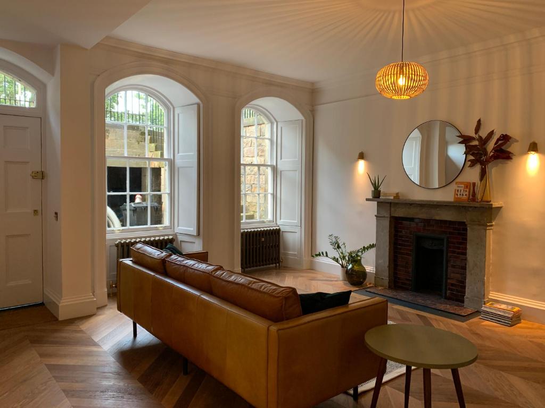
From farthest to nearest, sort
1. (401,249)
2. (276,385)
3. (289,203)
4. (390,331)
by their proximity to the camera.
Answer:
1. (289,203)
2. (401,249)
3. (390,331)
4. (276,385)

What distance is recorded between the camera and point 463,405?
2.44 m

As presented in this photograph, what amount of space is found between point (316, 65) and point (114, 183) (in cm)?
301

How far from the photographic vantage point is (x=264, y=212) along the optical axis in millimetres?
7160

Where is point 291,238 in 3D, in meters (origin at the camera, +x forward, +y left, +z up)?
(6.97, -0.31, -0.56)

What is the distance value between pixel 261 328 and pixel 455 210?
351 cm

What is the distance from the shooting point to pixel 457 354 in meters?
2.29

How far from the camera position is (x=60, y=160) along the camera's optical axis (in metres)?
4.25

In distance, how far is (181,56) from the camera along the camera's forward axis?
5258 mm

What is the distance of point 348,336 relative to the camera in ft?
8.32

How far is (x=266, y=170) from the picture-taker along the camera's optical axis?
714cm

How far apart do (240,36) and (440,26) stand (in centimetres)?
201

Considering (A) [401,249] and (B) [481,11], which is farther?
(A) [401,249]

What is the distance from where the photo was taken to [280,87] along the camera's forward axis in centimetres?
638

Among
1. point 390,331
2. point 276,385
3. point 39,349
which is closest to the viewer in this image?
point 276,385

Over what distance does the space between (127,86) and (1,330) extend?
124 inches

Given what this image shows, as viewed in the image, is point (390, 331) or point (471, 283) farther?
point (471, 283)

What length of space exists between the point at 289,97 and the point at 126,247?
3.16 meters

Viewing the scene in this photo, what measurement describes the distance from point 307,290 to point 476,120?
2.84 meters

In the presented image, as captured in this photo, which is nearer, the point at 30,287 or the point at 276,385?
the point at 276,385

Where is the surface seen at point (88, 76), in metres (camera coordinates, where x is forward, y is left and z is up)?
(4.39, 1.87, 1.29)

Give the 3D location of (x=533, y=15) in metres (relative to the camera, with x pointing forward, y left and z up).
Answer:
(3.93, -2.36, 1.71)

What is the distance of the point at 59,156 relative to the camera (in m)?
4.26
